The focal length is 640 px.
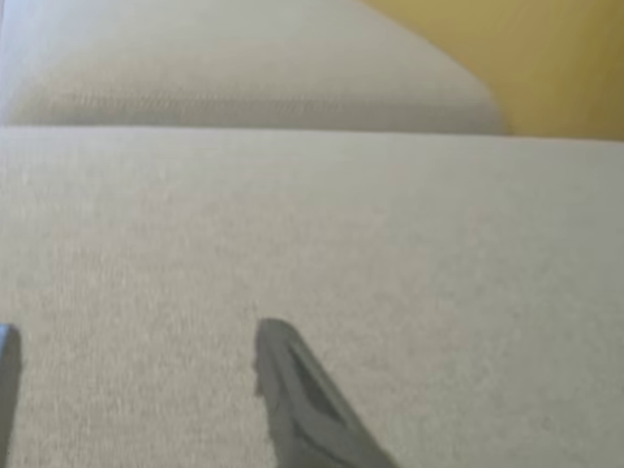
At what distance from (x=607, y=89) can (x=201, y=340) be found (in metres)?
0.655

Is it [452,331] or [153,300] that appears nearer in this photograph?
[153,300]

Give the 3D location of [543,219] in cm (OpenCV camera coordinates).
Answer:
(13.1, -0.7, 42.3)

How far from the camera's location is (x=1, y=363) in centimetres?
8.6

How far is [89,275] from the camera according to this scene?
285 millimetres

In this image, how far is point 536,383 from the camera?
11.53 inches

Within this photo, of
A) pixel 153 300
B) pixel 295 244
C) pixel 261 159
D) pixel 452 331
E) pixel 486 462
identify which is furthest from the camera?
pixel 261 159

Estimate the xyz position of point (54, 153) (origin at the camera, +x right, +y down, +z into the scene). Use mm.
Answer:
(-165, -55, 394)

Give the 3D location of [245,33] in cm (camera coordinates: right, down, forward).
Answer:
(-7.9, -23.4, 76.6)

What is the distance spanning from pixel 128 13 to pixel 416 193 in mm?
506

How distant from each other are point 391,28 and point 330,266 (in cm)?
68.1

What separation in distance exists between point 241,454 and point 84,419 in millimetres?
59

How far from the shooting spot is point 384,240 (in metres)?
0.364

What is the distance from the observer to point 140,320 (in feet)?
0.879

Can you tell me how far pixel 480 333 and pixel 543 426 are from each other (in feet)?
0.171

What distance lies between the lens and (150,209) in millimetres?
348

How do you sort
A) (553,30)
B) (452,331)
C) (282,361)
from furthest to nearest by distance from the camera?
(553,30) > (452,331) > (282,361)

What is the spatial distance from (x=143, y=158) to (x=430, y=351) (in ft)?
0.714

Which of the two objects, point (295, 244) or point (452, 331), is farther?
point (295, 244)

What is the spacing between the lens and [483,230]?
39.6 centimetres

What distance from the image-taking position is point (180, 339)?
0.263 m

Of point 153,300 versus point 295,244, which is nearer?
point 153,300

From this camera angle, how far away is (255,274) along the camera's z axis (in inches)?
12.30
